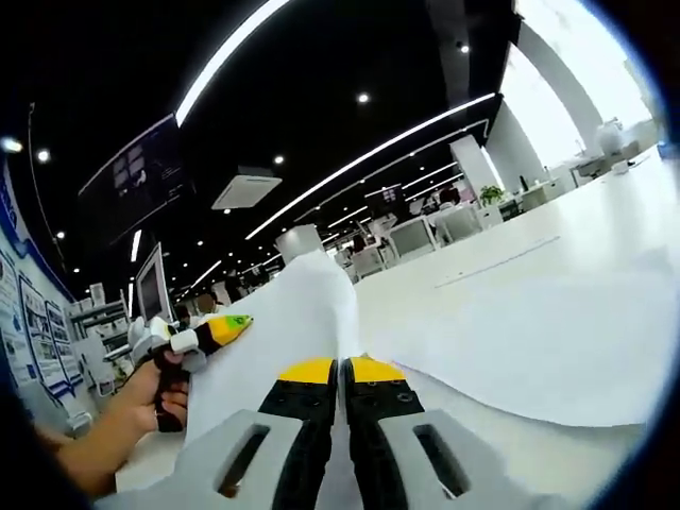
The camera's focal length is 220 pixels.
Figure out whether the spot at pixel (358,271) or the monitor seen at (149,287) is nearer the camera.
the monitor seen at (149,287)
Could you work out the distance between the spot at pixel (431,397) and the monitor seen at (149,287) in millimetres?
831 millimetres
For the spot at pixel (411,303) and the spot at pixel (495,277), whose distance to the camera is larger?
the spot at pixel (411,303)
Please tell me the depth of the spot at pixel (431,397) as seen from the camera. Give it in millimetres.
134 millimetres
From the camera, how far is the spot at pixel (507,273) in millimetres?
284 millimetres
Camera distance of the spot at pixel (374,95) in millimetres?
2800 millimetres
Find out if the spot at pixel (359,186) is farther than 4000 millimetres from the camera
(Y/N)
Y
